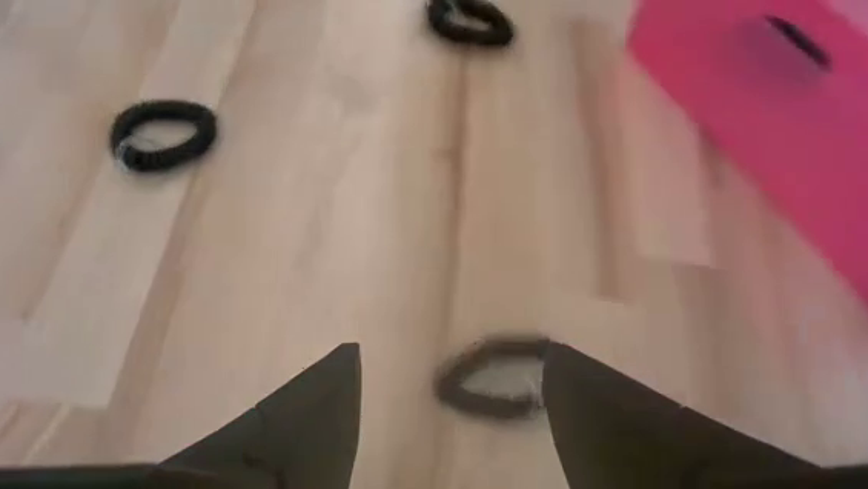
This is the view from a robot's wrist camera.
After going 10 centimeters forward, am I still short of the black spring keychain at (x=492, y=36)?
yep

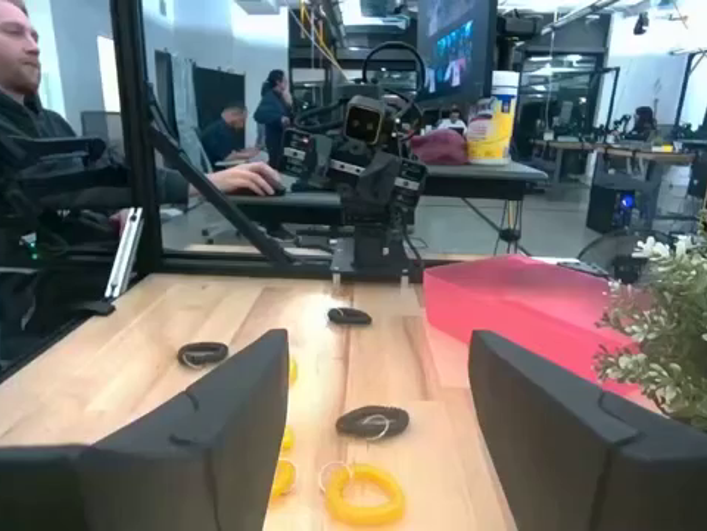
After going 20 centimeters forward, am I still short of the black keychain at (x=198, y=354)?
yep

